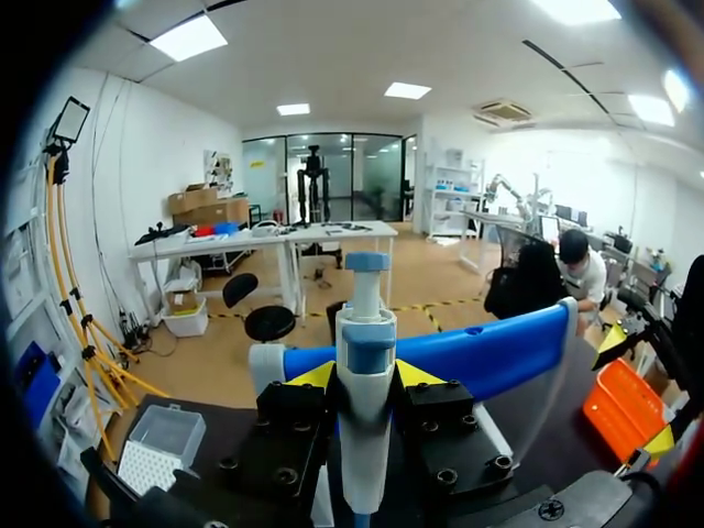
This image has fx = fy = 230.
Query: How much farther away does the spot at pixel (327, 472) sit than the pipette at (365, 331)? No need to be exact. Spell it out.
Result: Six inches
Query: Which one is farther, camera-wise: the spot at pixel (542, 306) or the spot at pixel (188, 301)?
Result: The spot at pixel (188, 301)
Query: The spot at pixel (518, 408) or the spot at pixel (227, 151): which one is farther away from the camera?
Result: The spot at pixel (227, 151)
